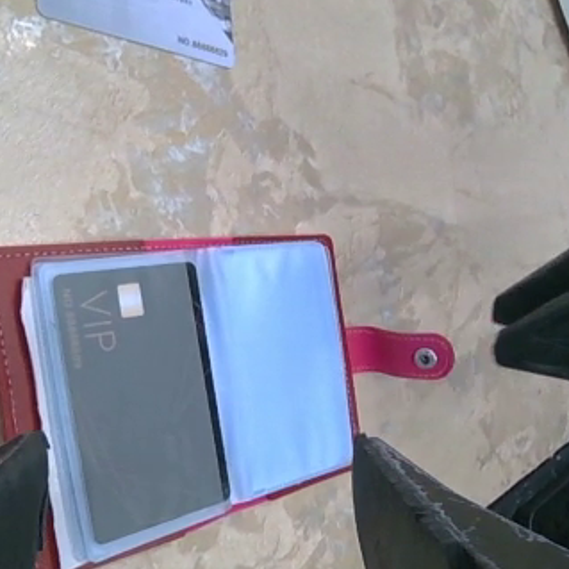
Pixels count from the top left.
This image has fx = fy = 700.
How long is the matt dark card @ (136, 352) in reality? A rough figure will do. The estimated length of the matt dark card @ (136, 352) is 8 centimetres.
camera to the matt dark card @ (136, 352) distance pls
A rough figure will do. Looking through the camera, the matt dark card @ (136, 352) is about 23 centimetres away.
